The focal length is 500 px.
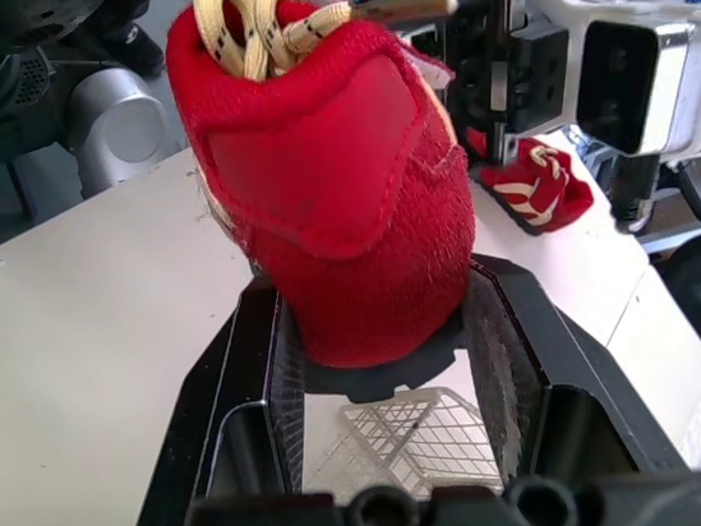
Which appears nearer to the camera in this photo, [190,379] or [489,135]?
[190,379]

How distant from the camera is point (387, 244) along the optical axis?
0.077 m

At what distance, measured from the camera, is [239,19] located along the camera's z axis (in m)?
0.079

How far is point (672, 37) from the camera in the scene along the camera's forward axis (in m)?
0.149

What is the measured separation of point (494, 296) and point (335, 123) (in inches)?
1.44

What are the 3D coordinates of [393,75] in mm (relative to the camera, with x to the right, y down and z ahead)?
(7, -28, 75)

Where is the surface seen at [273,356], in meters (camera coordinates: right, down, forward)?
(-0.011, 0.013, 0.071)

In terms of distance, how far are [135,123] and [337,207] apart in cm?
45.2

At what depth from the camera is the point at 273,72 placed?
0.259 ft

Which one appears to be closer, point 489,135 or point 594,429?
point 594,429

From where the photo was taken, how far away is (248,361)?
70 millimetres

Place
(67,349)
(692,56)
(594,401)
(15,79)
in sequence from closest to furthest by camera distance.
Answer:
1. (594,401)
2. (692,56)
3. (67,349)
4. (15,79)

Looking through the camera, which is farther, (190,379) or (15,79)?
(15,79)

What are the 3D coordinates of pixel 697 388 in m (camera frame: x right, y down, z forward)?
(0.432, 0.156, 0.613)

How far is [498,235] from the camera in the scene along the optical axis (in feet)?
1.637

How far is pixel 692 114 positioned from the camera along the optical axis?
165mm

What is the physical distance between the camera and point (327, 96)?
0.068 meters

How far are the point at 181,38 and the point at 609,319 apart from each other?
0.581m

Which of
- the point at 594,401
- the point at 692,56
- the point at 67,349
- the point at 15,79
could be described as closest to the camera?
the point at 594,401

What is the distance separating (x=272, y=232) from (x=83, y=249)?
252 mm

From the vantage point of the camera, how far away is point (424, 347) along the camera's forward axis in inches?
3.84

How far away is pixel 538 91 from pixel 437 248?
0.132 metres

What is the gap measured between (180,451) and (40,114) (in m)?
0.471
